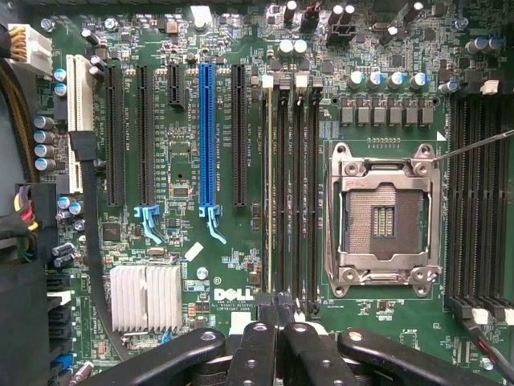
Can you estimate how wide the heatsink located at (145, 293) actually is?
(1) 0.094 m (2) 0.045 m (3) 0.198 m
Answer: 2
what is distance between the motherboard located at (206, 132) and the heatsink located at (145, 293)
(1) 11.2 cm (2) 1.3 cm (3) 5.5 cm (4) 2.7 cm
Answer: 1
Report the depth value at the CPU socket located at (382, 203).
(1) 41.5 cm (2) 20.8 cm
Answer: 2
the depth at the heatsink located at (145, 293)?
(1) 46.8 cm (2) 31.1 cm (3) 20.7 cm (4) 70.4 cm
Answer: 3
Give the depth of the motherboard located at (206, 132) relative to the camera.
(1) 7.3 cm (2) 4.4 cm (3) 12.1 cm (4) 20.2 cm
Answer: 4
